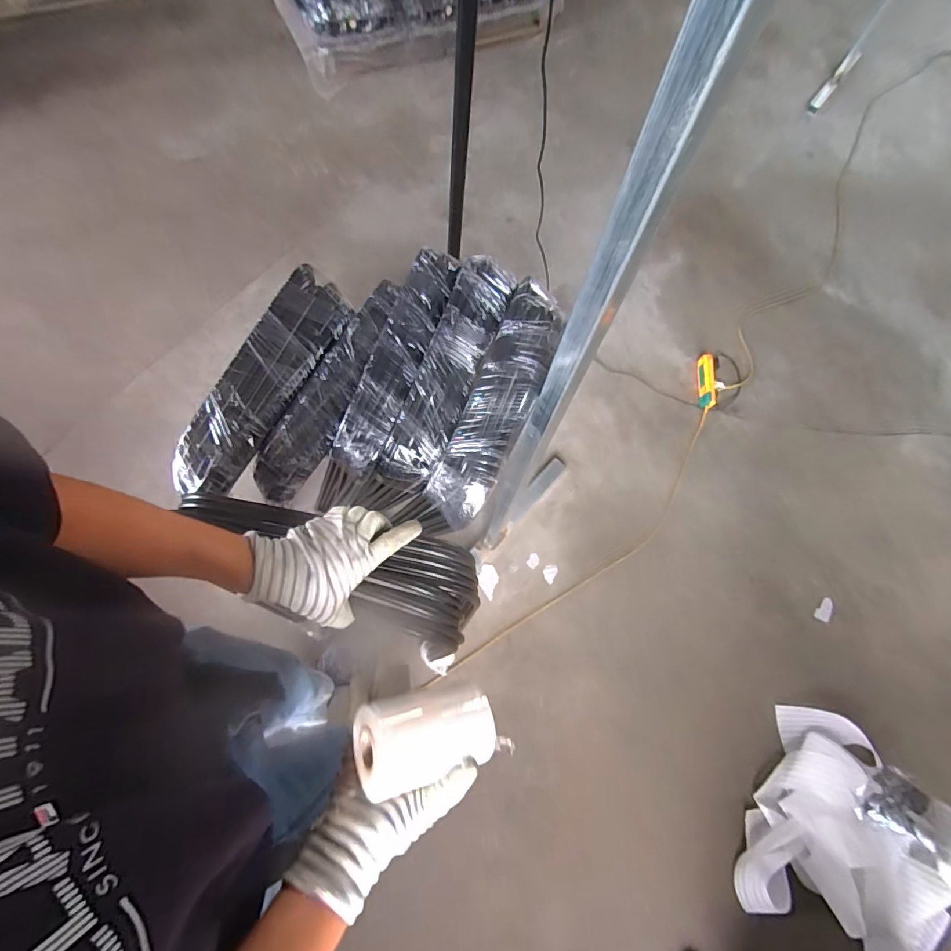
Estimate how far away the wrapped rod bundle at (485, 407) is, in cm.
58.5
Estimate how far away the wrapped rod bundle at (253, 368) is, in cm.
58.1
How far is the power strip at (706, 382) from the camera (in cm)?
157.6
